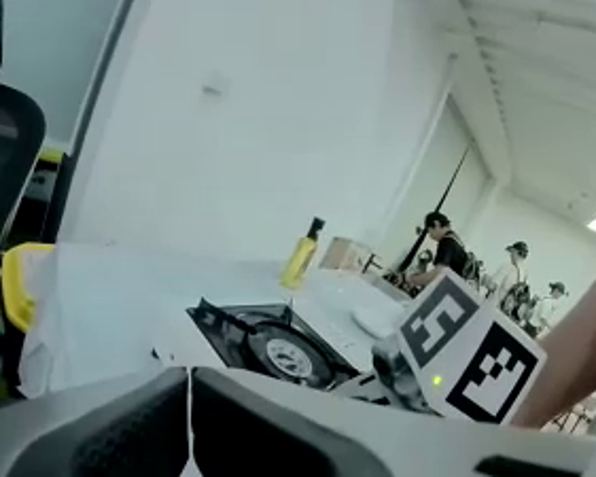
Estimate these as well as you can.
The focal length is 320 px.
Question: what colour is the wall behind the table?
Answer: white

Question: What's the distance to the point at (179, 60) from the camera position (millimetres)?
Answer: 997 mm

Question: The point at (361, 189) is how far from the camera (millimetres)?
Answer: 2249 mm

Question: Is the small yellow bottle at (302, 251) farther from the camera than the point at (425, 246), or is it the other way around?
Answer: the point at (425, 246)

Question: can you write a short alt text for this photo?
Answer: a tilted wrist-camera view of a covered table with a bottle and a black stove-like device, with people working in the background.

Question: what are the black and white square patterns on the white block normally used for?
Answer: tracking position with a camera

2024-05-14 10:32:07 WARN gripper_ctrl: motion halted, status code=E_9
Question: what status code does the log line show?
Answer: the status code in the log line is E_9.

